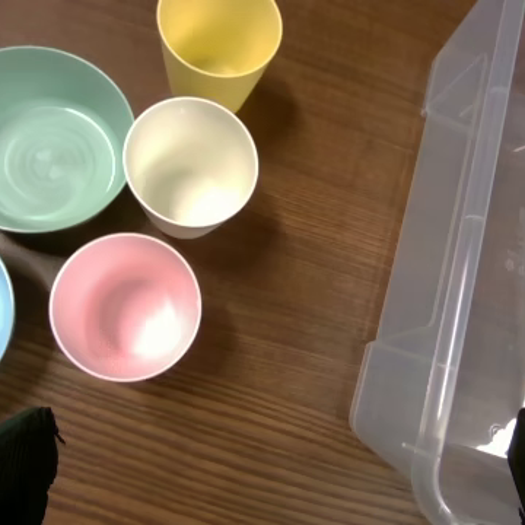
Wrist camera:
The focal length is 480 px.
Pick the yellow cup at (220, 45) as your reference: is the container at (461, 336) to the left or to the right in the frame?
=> right
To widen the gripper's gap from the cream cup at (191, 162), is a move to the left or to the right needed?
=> right
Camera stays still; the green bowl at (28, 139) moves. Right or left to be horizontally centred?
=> right
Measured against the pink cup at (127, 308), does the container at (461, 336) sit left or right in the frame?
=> right
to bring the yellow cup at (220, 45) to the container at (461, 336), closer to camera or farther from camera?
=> closer
